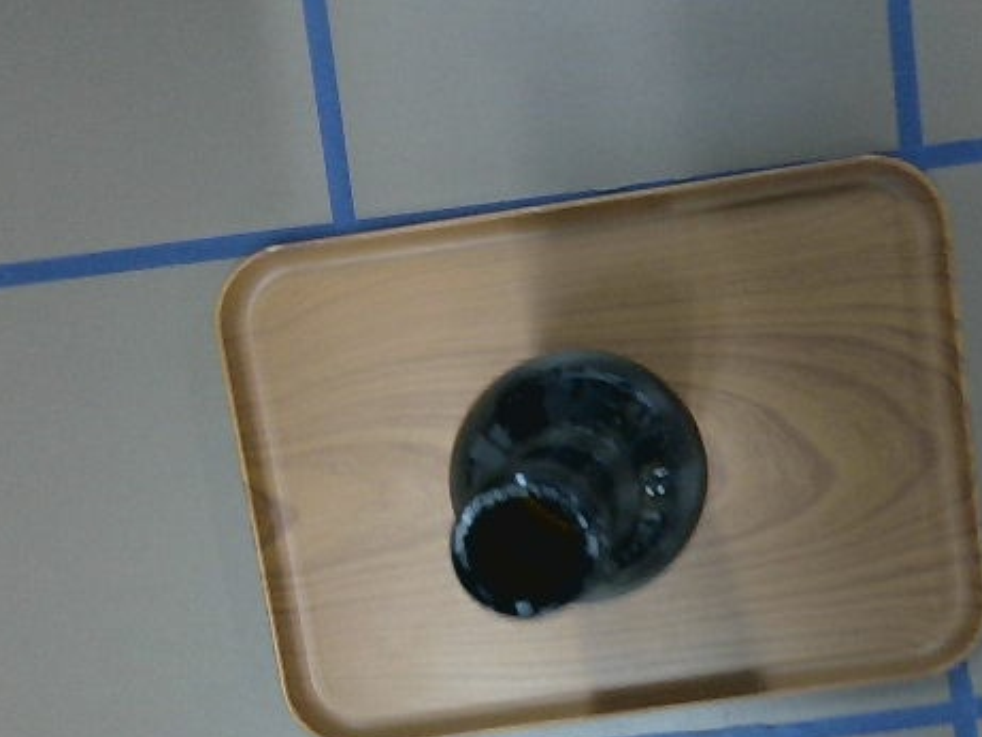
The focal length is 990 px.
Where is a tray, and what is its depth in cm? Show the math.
Position in the image: (844, 356)
Edges: (251, 504), (965, 408)
Apparent span = sqrt((965 - 251)^2 + (504 - 408)^2) = 720 px
True span: about 31.6 cm
Depth = focal length * true span / apparent span = 990 * 31.6 / 720 = 43.5 cm
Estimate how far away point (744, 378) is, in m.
0.43
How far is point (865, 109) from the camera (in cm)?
41.7
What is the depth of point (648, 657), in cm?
44.0
